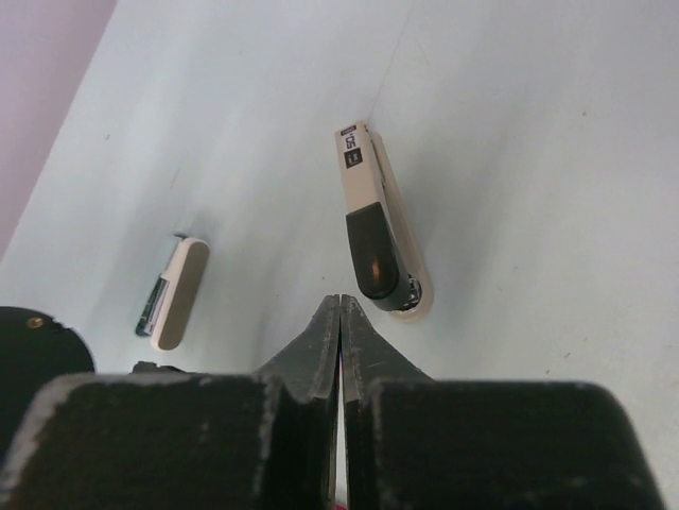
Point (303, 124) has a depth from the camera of three hundred seventy-three millimetres.
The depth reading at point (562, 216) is two hundred sixty-nine millimetres.
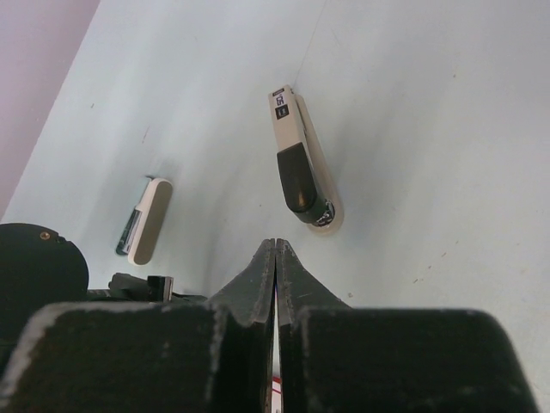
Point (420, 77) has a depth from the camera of three hundred eleven millimetres.
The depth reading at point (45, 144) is five hundred fifty-four millimetres.
